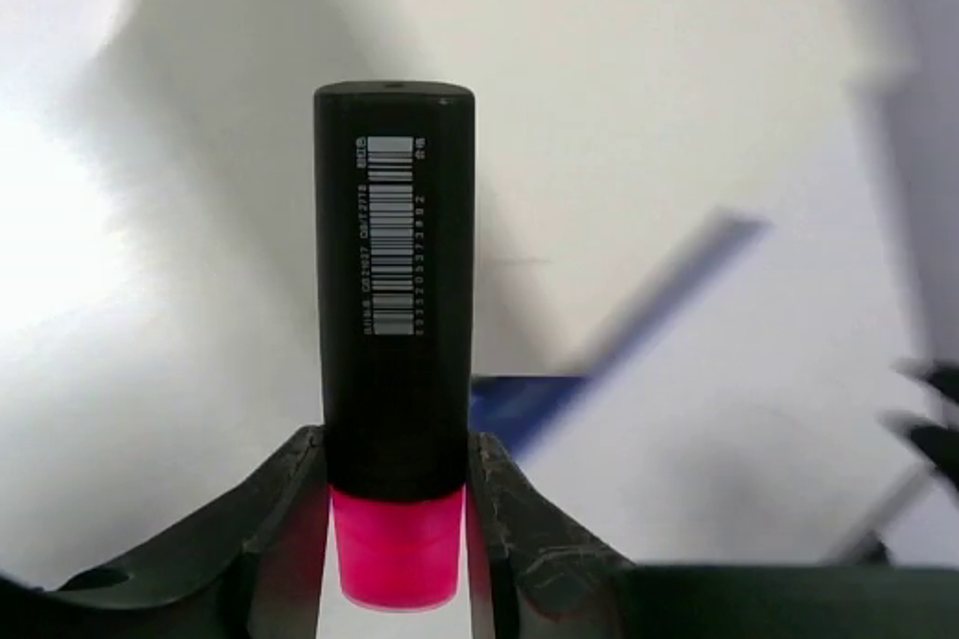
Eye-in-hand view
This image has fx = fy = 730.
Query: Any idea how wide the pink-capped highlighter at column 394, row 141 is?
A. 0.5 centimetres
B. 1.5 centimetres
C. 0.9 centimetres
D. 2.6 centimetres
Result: D.
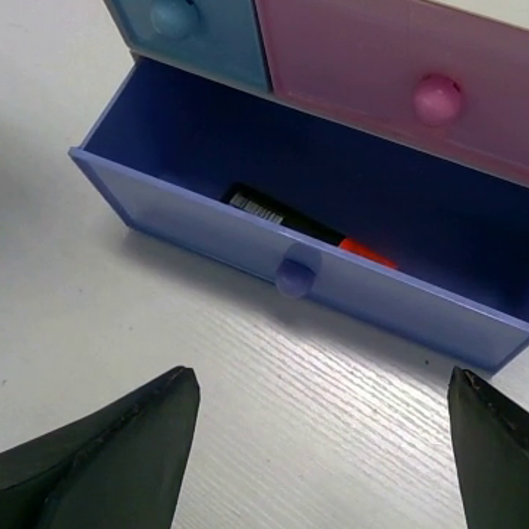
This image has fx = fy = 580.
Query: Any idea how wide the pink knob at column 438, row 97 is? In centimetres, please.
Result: 1.8 centimetres
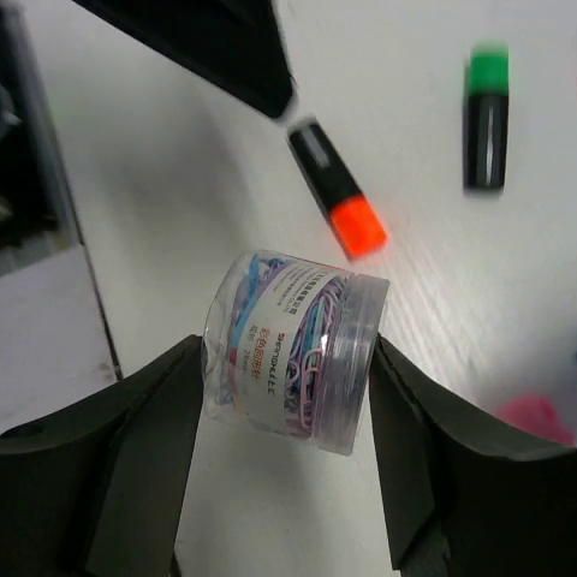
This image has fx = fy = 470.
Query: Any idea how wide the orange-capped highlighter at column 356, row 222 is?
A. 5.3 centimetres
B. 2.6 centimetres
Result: B.
